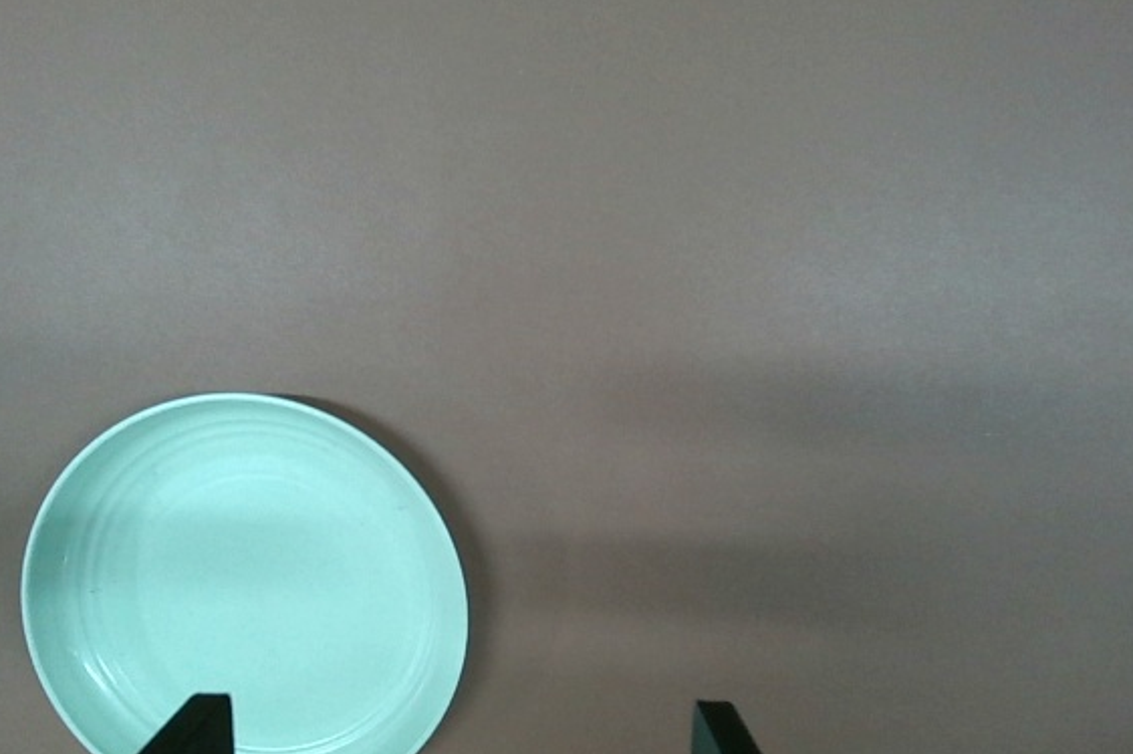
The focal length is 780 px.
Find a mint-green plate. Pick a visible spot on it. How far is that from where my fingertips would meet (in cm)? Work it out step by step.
Where the fingertips would meet: at (463, 743), depth: about 16.4 cm
Mint-green plate: at (234, 545), depth: about 36.4 cm
Forward = object depth - fingertip depth = 36.4 - 16.4 = 20.0 cm
Right of the fingertips: about -11.9 cm
Down from the fingertips: about -1.7 cm
Straight-line distance = sqrt(forward^2 + right^2 + down^2) = sqrt(20.0^2 + (-11.9)^2 + (-1.7)^2) = 23.3 cm
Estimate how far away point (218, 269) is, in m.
0.35
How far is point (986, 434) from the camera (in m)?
0.36
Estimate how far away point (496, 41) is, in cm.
33.1
